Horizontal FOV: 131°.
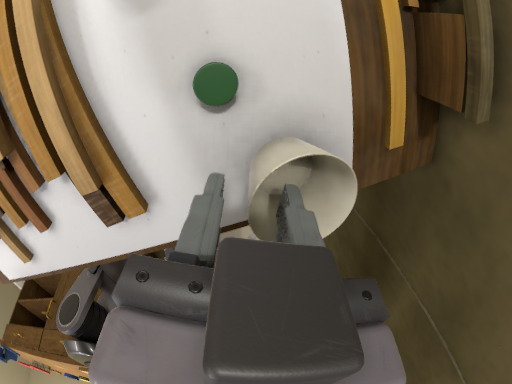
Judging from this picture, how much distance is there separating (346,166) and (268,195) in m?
0.09

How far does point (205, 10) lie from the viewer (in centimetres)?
11.9

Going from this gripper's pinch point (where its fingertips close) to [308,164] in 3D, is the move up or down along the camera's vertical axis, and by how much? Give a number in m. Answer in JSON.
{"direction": "up", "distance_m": 0.029}

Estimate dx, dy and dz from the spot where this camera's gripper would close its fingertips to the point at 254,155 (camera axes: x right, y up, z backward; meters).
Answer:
(0.002, 0.034, -0.034)

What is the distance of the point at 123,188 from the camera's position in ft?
0.56

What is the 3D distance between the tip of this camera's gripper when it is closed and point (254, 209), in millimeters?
24

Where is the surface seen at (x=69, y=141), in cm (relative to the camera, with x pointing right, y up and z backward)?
(-14.2, 3.8, -12.5)

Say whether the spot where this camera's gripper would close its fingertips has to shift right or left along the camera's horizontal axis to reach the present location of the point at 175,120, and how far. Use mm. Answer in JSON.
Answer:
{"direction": "left", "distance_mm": 60}

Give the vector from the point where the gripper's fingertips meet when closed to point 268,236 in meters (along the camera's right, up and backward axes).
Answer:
(0.013, -0.033, -0.019)

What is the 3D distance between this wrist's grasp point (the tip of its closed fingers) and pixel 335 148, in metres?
0.10

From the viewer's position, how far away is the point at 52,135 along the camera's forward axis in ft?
0.39

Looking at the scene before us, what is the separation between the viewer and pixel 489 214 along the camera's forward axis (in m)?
0.16

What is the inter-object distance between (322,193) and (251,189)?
80 mm

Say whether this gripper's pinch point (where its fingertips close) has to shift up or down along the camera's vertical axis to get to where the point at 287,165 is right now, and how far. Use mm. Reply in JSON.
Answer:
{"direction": "up", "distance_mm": 27}

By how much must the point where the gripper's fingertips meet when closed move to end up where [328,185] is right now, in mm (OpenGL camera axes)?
(67, 8, -34)

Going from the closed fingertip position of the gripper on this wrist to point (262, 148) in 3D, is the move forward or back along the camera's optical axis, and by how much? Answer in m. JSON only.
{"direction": "forward", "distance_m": 0.025}

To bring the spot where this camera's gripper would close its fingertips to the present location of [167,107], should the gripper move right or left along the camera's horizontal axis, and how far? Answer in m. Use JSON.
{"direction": "left", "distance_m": 0.065}

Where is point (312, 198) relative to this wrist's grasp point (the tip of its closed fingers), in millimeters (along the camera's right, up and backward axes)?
(56, -4, -48)

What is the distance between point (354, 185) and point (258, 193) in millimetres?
86

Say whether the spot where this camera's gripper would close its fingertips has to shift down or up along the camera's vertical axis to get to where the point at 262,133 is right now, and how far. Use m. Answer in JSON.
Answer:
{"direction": "up", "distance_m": 0.051}
